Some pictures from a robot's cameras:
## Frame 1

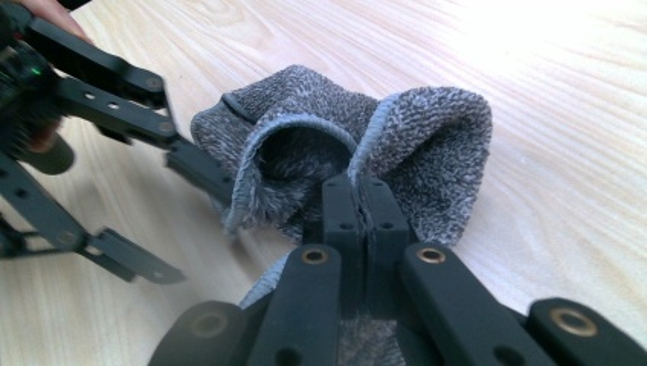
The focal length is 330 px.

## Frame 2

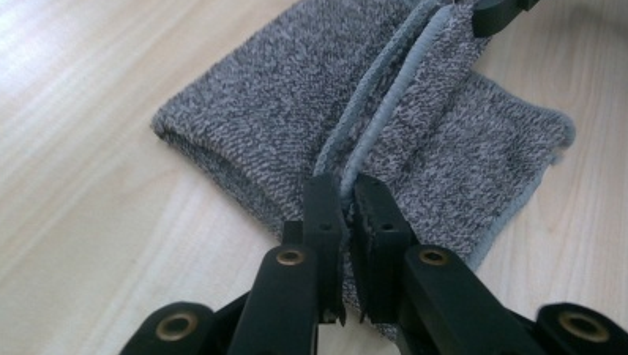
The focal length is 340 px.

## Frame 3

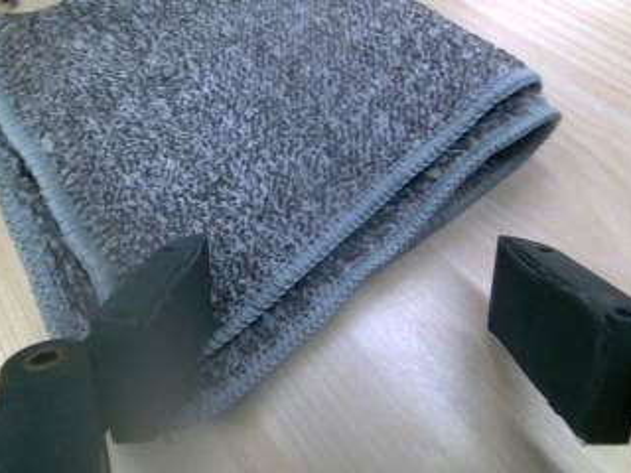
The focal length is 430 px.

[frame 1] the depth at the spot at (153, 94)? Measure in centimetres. 15.6 centimeters
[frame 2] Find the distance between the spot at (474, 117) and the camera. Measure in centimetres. 17.3 centimeters
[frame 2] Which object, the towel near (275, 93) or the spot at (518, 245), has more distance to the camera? the spot at (518, 245)
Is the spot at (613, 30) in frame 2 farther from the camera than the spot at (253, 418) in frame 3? yes
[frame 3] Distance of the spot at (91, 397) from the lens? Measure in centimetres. 5.3 centimeters
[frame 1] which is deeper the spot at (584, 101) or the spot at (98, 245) the spot at (584, 101)
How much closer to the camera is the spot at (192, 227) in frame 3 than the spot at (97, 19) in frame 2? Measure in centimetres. 9.2 centimeters
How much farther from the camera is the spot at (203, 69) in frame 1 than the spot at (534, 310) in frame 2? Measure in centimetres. 13.5 centimeters
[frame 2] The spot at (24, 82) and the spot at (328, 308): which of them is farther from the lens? the spot at (24, 82)
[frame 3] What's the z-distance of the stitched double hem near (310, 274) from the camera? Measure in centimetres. 10.7 centimeters
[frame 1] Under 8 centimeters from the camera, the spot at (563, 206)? no
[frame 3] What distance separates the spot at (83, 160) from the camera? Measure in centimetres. 11.0 centimeters
